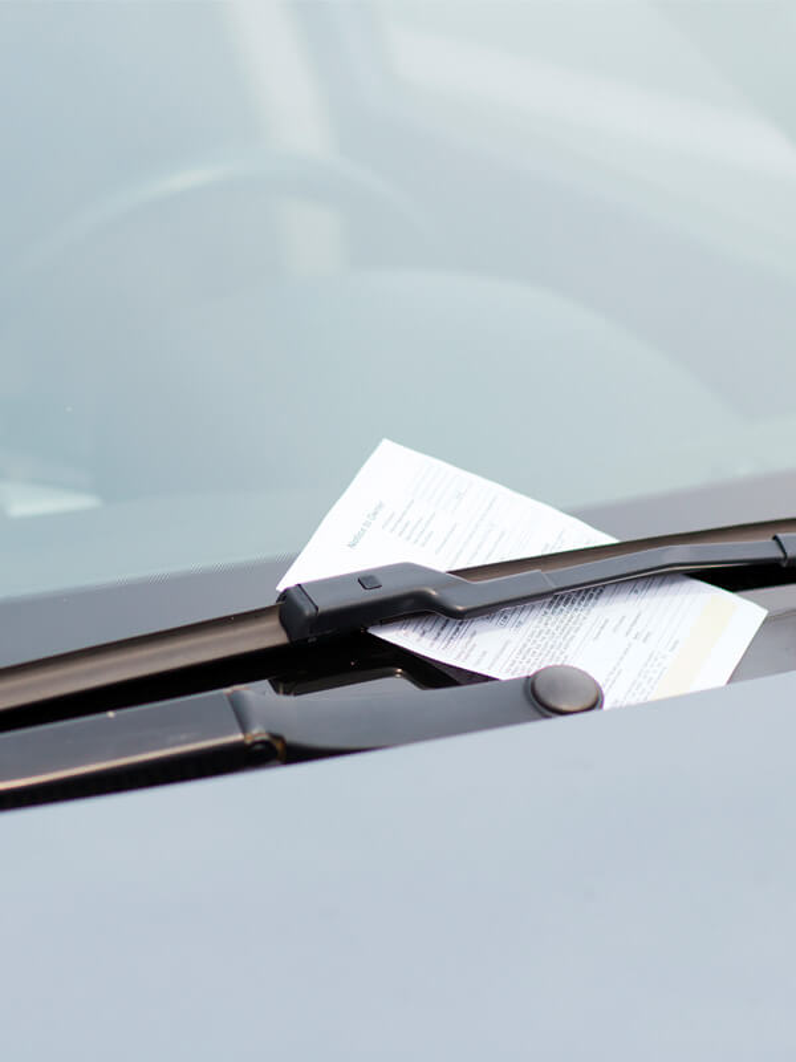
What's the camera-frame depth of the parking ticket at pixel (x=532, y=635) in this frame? roughly 68.3 cm
